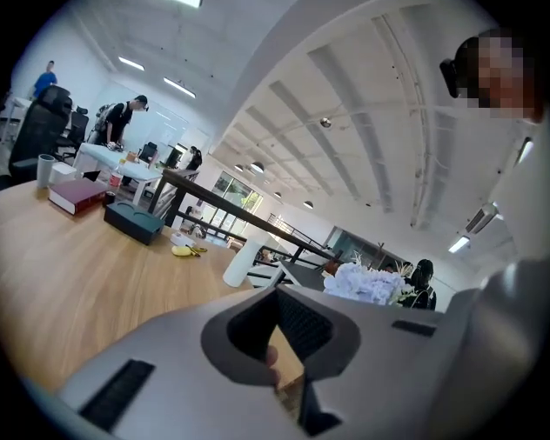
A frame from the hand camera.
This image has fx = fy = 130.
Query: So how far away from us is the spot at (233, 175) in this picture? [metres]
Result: Depth: 6.709 metres.
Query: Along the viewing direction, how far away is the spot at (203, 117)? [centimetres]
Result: The depth is 380.1 centimetres.
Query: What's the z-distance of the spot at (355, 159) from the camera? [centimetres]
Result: 342.9 centimetres.
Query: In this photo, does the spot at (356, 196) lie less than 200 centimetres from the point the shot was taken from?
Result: no
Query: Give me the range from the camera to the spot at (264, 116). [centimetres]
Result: It's roughly 377.4 centimetres from the lens.
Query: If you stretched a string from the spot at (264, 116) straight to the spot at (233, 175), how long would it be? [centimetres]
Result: The distance is about 366.0 centimetres.
